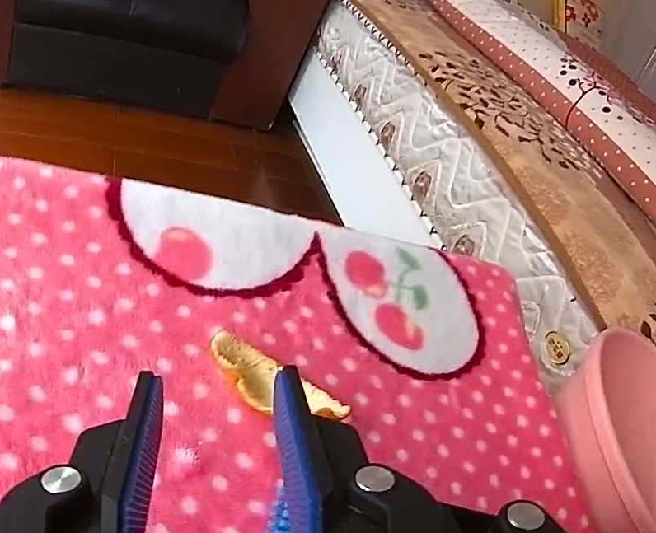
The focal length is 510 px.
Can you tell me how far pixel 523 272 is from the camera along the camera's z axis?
0.655 meters

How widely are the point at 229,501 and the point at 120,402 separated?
0.061 m

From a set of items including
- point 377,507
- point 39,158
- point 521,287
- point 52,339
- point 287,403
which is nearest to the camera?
point 377,507

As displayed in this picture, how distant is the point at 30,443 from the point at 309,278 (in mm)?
176

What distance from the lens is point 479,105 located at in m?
0.765

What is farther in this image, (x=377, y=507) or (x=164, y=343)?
(x=164, y=343)

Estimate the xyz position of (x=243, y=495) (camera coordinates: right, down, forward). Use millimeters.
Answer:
(-31, 94, 191)

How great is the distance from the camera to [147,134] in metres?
1.156

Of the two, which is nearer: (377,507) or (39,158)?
(377,507)

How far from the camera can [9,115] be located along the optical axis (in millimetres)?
987

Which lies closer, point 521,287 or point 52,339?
point 52,339

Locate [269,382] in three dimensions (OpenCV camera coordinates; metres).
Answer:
(-0.025, 0.053, 0.225)

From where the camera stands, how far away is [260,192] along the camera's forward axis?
3.932ft

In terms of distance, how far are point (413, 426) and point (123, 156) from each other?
3.326 ft

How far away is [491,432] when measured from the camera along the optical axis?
0.282 meters

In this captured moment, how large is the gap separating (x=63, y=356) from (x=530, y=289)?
0.593 meters

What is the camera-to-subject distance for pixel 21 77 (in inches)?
39.95

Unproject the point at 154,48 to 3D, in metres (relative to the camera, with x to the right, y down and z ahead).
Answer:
(-0.394, -0.524, 1.077)

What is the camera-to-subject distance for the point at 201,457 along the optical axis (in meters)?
0.194

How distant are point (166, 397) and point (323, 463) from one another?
5.28 inches

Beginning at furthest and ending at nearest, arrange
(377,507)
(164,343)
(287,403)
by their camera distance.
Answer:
(164,343) → (287,403) → (377,507)

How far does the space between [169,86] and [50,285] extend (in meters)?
1.099

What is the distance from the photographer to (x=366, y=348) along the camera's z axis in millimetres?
280
